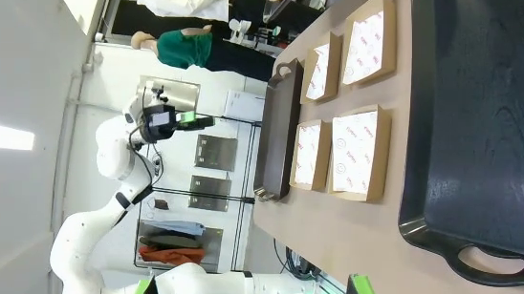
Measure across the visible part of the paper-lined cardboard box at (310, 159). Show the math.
Real size ≈ 14.6 cm
Opposite edges: (306, 189), (316, 120)
Apparent size = √((316 - 306)² + (189 - 120)²) = 70 px
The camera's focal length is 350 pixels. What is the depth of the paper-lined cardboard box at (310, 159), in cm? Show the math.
Distance from the camera = focal length × real size / apparent size = 350 × 14.6 / 70 = 73.0 cm
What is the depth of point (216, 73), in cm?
434.2
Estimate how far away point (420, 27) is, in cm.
38.6
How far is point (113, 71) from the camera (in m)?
4.10
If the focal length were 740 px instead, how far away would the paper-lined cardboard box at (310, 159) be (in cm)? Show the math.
Distance from the camera = focal length × real size / apparent size = 740 × 14.6 / 70 = 154.3 cm
